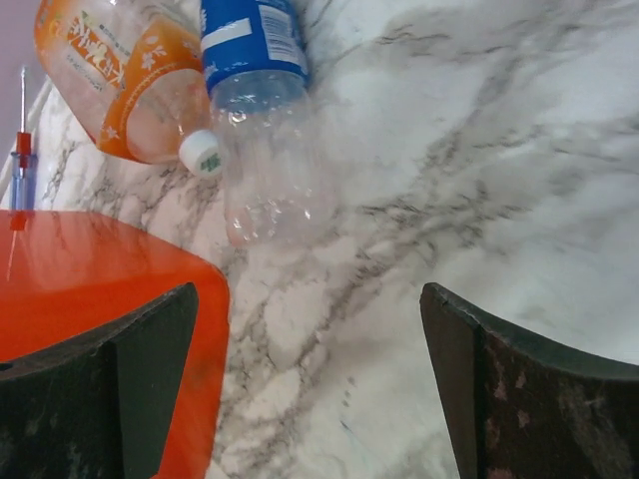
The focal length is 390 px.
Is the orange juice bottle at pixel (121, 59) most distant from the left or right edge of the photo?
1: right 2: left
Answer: 1: right
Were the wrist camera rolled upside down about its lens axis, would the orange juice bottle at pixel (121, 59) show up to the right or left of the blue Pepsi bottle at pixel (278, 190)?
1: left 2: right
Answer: 2: right
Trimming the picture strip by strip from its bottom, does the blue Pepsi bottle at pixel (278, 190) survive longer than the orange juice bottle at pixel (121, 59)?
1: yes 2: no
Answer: 2: no
